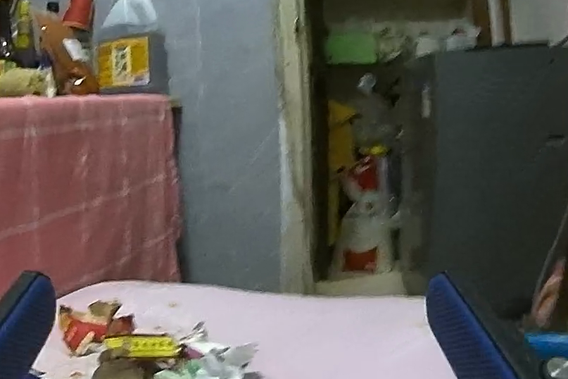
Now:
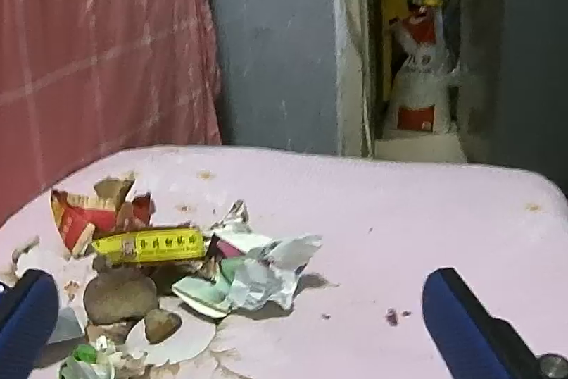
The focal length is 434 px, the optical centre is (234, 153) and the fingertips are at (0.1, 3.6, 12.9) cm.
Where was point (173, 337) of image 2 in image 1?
out of view
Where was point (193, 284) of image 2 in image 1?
[168, 374]
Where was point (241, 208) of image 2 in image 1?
[201, 327]
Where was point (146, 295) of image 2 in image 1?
out of view
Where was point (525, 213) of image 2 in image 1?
[412, 329]
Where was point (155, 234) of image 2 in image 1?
[143, 338]
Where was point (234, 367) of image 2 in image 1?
out of view
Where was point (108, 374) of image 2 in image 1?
out of view
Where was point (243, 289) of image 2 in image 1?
[204, 375]
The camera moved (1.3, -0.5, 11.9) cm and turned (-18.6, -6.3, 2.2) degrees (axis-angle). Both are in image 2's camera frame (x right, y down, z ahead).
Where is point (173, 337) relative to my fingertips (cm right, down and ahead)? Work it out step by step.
Match in image 1: out of view, so can't triangulate
Depth by eye: about 20.9 cm
Right of the camera: about -3.2 cm
Down from the camera: about 9.6 cm
From the fingertips = (right, down, depth) - fingertips = (-3.2, 9.6, 20.9) - (0.1, 3.6, 12.9) = (-3.3, 6.0, 8.0) cm
Would closing now pinch that exact spot? no
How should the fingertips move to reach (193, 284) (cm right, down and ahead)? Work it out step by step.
Match in image 1: (168, 374)
Lens distortion: too large to triangulate
Depth by eye: about 23.2 cm
Right of the camera: about -2.3 cm
Down from the camera: about 7.3 cm
From the fingertips = (right, down, depth) - fingertips = (-2.3, 7.3, 23.2) - (0.1, 3.6, 12.9) = (-2.4, 3.7, 10.3) cm
Would closing now pinch that exact spot? no
